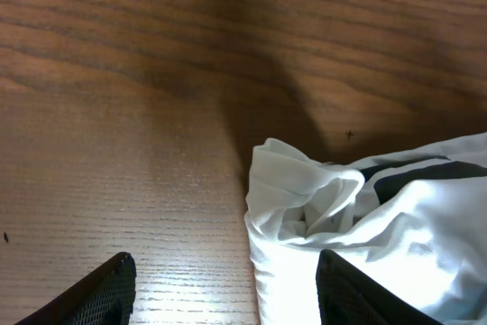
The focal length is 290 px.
- the white garment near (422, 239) left/right of gripper: right
- measured depth of the white garment: 6 in
